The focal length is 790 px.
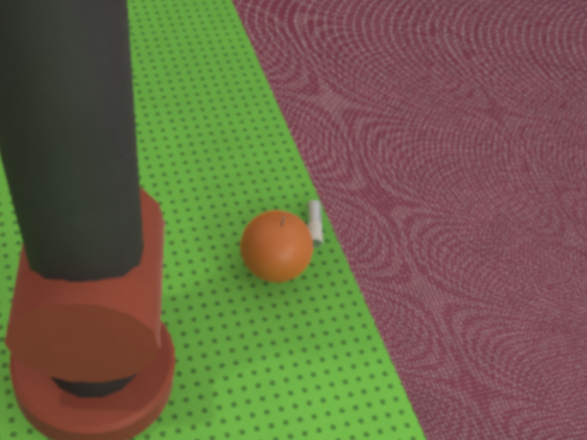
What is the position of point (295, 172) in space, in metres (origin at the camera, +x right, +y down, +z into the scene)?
(0.002, -0.049, 0.829)

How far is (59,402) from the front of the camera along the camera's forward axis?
1.907 feet

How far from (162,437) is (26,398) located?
0.364ft

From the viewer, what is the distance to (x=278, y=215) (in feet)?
2.32

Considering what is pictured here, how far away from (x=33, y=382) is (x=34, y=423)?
0.104ft

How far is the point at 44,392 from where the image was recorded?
1.916 feet

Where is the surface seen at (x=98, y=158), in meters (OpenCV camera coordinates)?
(-0.101, -0.032, 0.405)

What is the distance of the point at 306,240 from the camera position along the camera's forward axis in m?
0.70

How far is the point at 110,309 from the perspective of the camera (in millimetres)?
471

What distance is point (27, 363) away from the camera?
51.3 centimetres

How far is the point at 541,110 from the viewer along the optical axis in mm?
2103

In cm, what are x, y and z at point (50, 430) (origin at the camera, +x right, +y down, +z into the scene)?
(-18.3, 15.9, 58.1)

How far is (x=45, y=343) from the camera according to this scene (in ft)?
1.63

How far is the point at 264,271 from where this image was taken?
2.292 ft

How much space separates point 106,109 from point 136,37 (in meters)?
0.57
